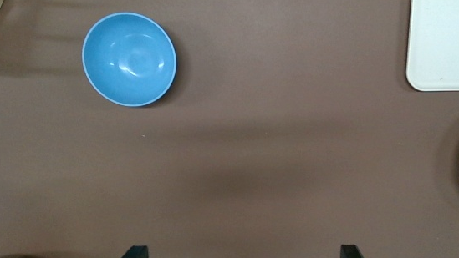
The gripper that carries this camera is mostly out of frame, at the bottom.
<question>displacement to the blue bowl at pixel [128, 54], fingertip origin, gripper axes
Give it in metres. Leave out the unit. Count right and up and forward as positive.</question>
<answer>-0.205, 0.149, 0.353</answer>
